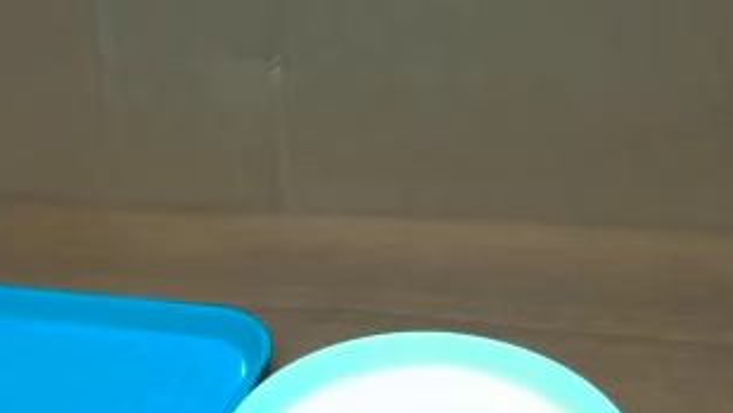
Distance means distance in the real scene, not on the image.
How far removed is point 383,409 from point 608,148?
0.311m

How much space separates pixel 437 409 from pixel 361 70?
0.305 meters

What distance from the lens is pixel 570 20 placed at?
0.563 meters

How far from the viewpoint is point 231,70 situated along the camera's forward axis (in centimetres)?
62.0

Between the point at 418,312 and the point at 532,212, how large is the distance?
17.2 centimetres

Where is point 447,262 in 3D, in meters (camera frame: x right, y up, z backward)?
(0.060, -0.041, -0.568)

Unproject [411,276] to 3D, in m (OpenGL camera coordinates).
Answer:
(0.032, -0.050, -0.545)

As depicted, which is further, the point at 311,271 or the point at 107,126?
the point at 107,126

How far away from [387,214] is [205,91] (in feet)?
0.593

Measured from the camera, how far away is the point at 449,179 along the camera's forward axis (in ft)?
2.048

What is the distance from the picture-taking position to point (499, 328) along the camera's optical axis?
0.479 m

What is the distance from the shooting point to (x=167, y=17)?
0.613m

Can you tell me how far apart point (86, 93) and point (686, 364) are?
1.656 ft

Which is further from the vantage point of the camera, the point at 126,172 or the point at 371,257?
the point at 126,172

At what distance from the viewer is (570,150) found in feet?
1.964

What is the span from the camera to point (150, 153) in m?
0.661

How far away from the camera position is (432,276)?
54.4 cm

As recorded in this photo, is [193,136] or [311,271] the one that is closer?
[311,271]

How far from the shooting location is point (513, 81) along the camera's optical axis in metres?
0.586

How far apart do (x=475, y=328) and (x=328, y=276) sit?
120mm

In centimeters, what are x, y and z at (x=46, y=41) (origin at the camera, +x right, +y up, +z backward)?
(-26.4, 13.6, -63.8)
